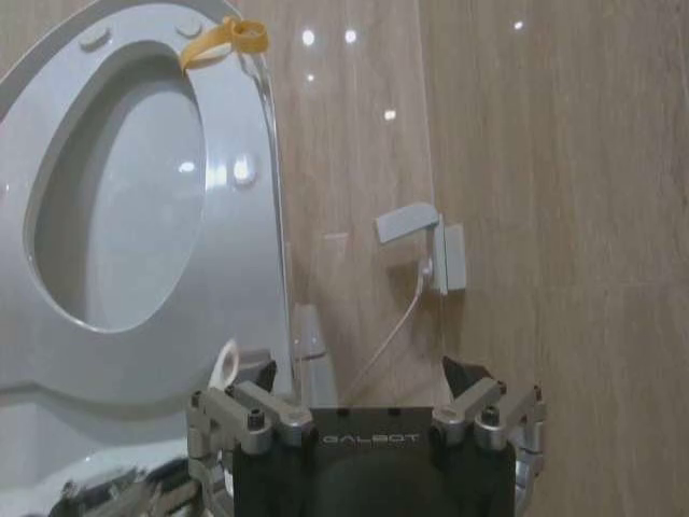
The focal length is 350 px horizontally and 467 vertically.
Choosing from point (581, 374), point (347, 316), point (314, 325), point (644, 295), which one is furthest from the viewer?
point (347, 316)

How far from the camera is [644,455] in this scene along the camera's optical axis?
275mm

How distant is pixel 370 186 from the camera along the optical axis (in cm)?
77.9

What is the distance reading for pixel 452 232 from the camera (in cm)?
61.9

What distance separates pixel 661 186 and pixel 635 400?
12.8 cm

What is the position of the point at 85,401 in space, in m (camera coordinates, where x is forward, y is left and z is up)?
(0.401, 0.306, -0.117)

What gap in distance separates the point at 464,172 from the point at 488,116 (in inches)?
3.70

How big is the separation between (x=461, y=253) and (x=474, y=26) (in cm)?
26.3

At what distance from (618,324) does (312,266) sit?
1.841 feet

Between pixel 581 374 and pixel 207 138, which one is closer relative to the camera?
pixel 581 374

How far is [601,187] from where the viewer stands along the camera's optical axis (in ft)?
0.966

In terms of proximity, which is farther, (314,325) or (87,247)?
(314,325)

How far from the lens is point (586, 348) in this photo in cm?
32.7

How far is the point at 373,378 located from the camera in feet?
2.443

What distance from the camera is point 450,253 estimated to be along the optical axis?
0.637 m

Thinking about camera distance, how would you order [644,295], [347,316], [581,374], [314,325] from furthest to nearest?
[347,316] > [314,325] > [581,374] > [644,295]

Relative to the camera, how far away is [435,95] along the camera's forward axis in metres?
0.638

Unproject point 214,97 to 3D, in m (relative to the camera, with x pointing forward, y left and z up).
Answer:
(0.434, 0.167, 0.160)

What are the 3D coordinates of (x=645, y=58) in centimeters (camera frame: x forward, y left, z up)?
(24.8, -21.5, 11.3)

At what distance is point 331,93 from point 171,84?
38.7 centimetres

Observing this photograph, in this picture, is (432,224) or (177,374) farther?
(432,224)

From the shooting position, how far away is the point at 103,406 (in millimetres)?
405

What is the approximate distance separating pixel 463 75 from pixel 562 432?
0.389 meters
